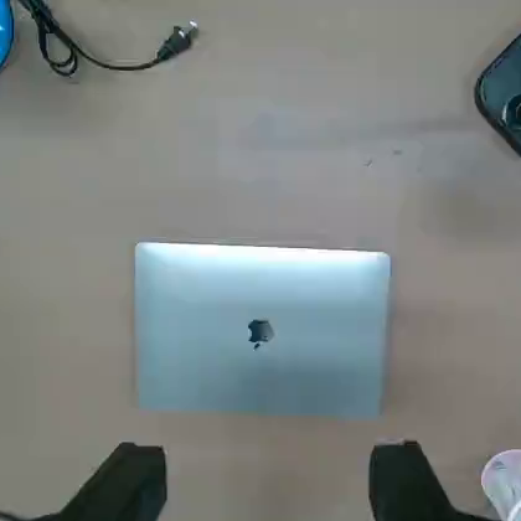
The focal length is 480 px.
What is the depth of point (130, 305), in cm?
59.3
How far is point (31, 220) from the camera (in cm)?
57.4
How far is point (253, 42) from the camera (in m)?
0.534
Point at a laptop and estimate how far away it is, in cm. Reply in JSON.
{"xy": [261, 330], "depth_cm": 58.9}
